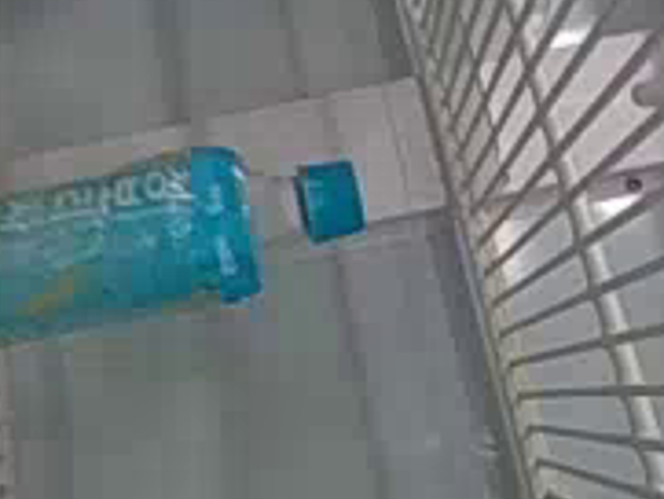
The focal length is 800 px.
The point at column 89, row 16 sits 19.7 in from the camera.
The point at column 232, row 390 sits 18.3 in from the camera.
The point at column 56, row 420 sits 18.0 in from the camera.
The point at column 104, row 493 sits 17.8 in from the camera.
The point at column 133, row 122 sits 19.3 in from the camera.
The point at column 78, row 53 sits 19.5 in from the camera.
